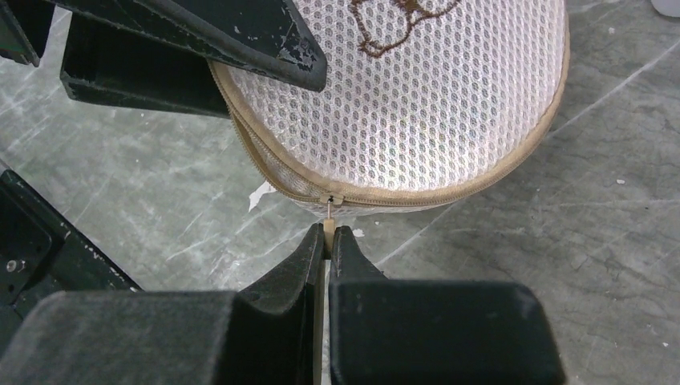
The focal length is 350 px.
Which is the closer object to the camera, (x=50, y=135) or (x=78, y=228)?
(x=78, y=228)

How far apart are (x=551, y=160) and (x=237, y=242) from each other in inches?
9.17

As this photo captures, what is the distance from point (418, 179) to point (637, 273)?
163 mm

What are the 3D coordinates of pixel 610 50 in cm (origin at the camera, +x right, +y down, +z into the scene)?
(18.2, -9.7, 23.6)

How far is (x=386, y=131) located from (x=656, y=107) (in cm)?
20.0

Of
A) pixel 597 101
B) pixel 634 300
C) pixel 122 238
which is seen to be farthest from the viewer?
pixel 122 238

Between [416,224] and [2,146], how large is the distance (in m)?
0.427

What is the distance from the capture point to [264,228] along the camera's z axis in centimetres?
26.8

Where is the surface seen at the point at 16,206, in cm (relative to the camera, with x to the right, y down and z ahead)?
(-30.8, 1.5, 32.2)

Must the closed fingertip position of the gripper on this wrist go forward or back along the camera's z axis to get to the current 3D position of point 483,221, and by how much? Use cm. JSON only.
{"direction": "forward", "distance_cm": 8.3}

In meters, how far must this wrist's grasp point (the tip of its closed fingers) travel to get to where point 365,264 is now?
0.053

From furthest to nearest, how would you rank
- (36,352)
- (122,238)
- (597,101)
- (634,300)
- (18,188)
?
(18,188)
(122,238)
(597,101)
(634,300)
(36,352)

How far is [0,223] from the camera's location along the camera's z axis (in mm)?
321

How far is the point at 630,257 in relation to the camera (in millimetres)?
208

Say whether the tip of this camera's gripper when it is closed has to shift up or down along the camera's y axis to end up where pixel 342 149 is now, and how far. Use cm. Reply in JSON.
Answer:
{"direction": "up", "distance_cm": 3.5}

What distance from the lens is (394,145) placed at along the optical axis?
0.484 feet

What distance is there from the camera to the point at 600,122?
22.8 centimetres

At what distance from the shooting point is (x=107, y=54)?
123mm

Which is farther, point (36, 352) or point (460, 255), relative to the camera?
point (460, 255)

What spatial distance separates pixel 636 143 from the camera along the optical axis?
0.220 metres

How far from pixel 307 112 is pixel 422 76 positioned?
0.054m

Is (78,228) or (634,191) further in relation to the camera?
(78,228)

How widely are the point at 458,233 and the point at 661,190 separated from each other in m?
0.124

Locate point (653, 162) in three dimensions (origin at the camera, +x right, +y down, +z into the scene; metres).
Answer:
(0.193, -0.018, 0.216)

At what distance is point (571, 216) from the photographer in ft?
0.721

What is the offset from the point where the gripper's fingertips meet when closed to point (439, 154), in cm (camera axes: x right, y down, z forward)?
(4.7, -3.5, 0.3)

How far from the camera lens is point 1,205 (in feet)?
1.069
